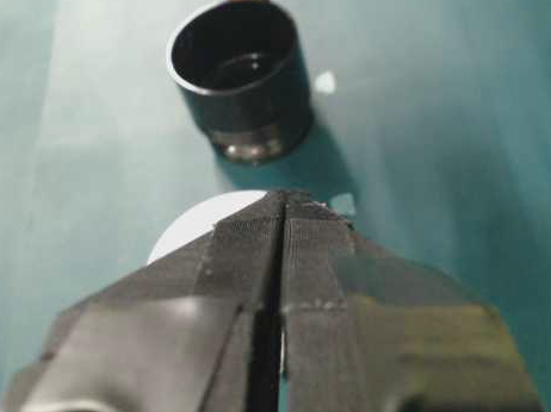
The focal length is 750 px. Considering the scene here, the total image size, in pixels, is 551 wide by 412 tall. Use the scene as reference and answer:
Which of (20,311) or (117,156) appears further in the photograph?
(117,156)

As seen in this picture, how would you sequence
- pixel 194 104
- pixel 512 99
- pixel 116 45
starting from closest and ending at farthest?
1. pixel 194 104
2. pixel 512 99
3. pixel 116 45

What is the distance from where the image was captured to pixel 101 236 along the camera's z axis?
1.403 ft

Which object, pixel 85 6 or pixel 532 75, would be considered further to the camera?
pixel 85 6

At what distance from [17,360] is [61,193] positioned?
10.7 cm

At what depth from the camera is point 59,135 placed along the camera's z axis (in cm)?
48.3

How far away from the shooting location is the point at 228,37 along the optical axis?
17.05 inches

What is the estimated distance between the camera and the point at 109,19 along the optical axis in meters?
0.541

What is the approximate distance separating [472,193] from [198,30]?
174 mm

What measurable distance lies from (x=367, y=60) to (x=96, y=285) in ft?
0.694

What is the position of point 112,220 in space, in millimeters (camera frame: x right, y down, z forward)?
(-93, 9, 432)

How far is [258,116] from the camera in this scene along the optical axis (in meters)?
0.384

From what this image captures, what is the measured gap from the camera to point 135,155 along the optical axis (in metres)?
0.458

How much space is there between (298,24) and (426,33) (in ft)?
0.281

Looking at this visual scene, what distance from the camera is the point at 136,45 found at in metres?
0.517

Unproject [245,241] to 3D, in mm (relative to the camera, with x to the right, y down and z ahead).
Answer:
(-4, 4, 94)

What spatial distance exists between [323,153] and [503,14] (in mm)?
151

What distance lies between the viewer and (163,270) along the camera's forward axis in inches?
3.31

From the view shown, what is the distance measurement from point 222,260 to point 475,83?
0.377 metres

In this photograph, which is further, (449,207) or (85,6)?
(85,6)

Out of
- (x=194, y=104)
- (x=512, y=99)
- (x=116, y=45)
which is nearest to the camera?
(x=194, y=104)

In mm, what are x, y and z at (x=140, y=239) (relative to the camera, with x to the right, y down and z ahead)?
(-75, 19, 421)

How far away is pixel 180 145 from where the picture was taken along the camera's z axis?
455 millimetres
